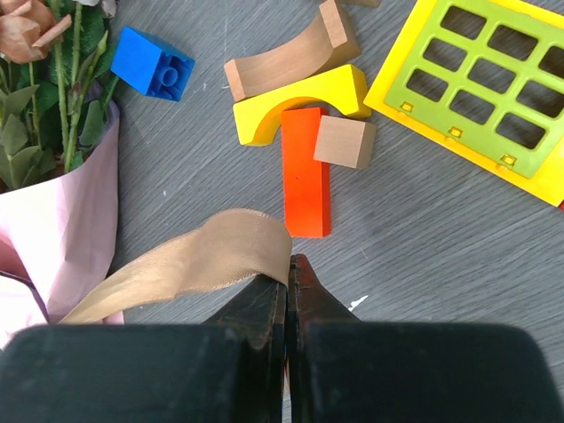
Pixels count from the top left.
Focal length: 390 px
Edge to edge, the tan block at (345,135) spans 3.0 centimetres.
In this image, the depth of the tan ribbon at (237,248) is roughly 12.6 centimetres.
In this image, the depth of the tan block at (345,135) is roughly 20.0 centimetres.
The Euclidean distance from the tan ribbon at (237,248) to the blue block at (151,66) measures 17.8 centimetres.
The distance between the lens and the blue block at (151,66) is 24.6 centimetres.
